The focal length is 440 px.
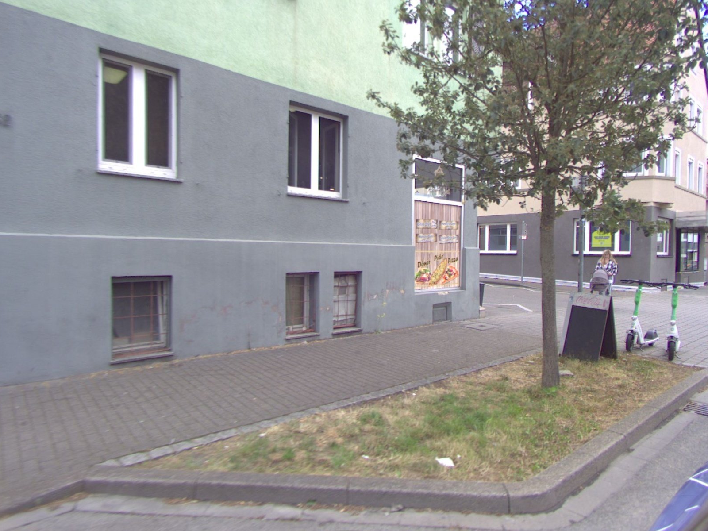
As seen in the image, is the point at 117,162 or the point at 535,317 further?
the point at 535,317

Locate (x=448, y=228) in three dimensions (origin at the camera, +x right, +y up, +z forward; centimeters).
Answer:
(211, 78, 977)

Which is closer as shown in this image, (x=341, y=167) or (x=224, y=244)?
(x=224, y=244)

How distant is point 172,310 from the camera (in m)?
5.84

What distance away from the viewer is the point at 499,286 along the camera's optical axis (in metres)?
19.0

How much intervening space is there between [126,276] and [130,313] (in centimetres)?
58

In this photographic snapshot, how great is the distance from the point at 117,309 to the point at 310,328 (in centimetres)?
290

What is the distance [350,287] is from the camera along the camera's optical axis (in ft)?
26.1

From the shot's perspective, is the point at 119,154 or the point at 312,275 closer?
the point at 119,154

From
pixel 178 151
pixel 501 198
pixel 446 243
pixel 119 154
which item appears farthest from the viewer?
pixel 446 243

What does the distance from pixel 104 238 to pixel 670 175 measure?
21.6 m

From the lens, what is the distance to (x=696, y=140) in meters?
22.5

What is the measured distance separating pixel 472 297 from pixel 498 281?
1266 cm

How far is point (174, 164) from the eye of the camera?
19.8 ft

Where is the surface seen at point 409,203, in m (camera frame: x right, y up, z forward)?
(1.11, 1.20, 8.84)

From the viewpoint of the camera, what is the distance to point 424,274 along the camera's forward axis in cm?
930

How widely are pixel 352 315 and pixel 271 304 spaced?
1780 mm

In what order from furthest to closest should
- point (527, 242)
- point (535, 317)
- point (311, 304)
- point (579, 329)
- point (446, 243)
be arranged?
point (527, 242), point (535, 317), point (446, 243), point (311, 304), point (579, 329)

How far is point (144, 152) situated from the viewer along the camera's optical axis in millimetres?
5735

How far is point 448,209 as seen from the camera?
9.75 metres

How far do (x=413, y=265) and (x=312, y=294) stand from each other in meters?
2.34

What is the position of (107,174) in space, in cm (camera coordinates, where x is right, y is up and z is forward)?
(-299, 107, 531)

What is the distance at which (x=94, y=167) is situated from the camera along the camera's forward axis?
5.20 m
